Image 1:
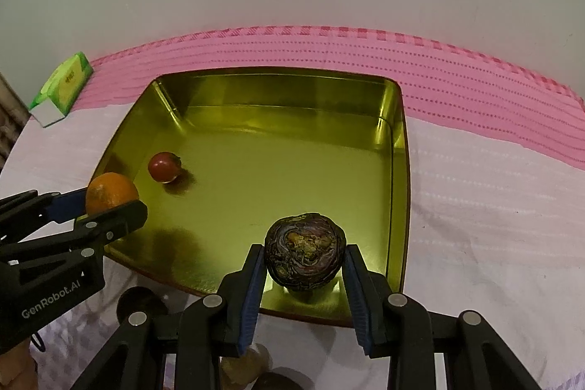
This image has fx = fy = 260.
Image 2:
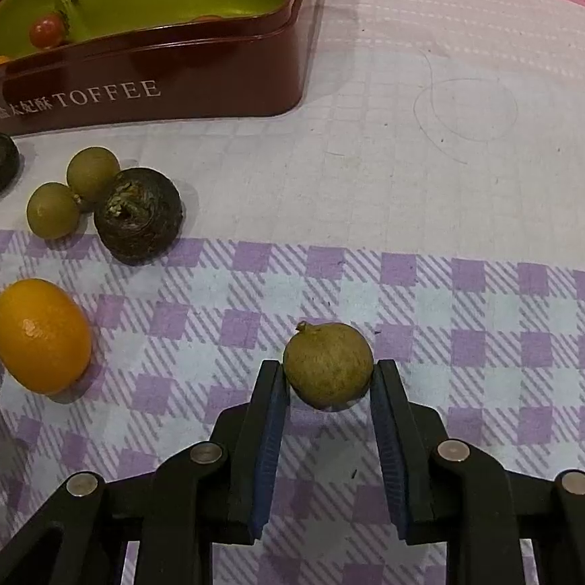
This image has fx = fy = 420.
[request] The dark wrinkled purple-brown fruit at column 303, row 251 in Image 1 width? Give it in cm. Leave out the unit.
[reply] 3.6
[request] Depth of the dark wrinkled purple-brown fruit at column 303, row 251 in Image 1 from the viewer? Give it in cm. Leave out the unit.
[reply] 10.6
